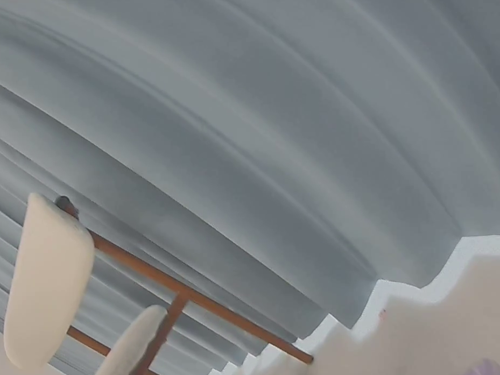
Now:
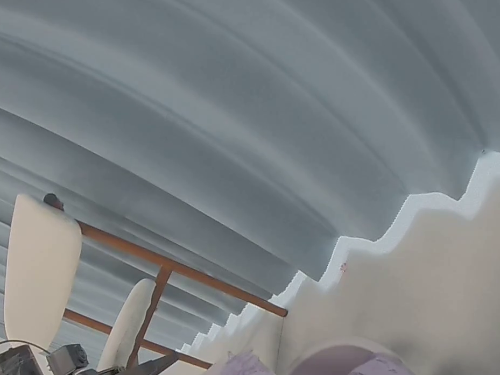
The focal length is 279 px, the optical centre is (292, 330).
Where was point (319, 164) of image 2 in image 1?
[367, 193]
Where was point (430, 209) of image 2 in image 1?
[488, 254]
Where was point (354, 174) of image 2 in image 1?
[405, 207]
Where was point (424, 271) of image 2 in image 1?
[481, 326]
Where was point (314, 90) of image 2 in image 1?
[366, 107]
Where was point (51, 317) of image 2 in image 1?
[54, 332]
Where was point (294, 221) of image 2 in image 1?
[330, 258]
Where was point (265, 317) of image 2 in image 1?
[287, 362]
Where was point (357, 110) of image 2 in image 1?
[413, 134]
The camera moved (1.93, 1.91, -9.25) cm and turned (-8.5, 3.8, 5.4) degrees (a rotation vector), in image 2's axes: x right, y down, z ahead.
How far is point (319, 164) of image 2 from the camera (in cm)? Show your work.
Match in image 1: (367, 193)
Lens distortion: too large to triangulate
Depth by eye: about 48.3 cm
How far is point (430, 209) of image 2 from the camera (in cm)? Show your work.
Match in image 1: (488, 254)
Lens distortion: too large to triangulate
Depth by eye: about 53.3 cm
